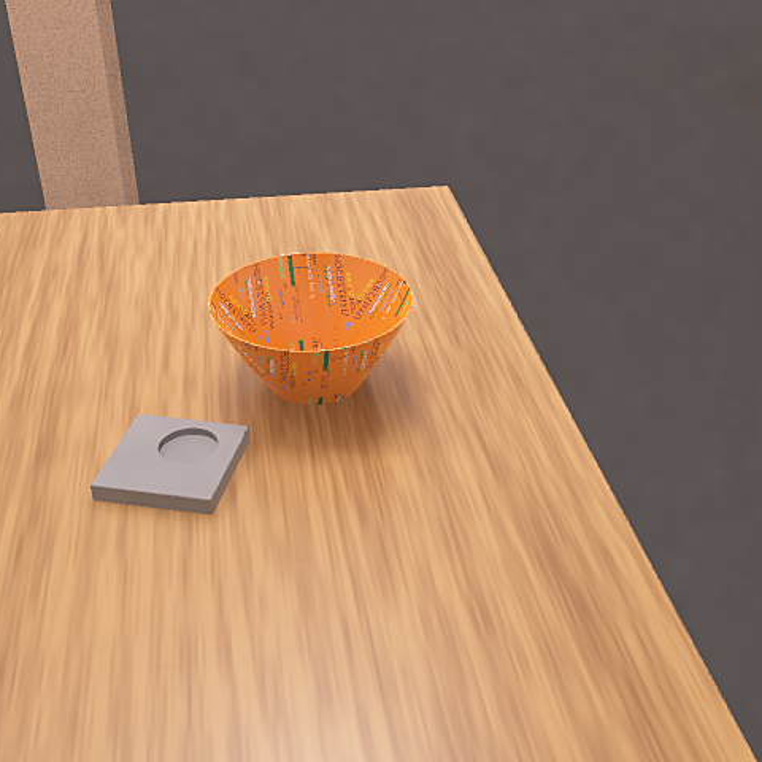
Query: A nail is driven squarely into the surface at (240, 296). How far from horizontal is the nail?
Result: approx. 27°
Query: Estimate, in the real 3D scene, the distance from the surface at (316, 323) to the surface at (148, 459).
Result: approx. 18.0 centimeters
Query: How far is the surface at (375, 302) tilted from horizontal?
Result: approx. 61°
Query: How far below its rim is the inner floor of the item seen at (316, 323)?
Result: approx. 6.2 centimeters
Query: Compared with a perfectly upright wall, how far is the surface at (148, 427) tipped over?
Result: approx. 90°
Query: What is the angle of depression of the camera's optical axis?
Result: approx. 33°
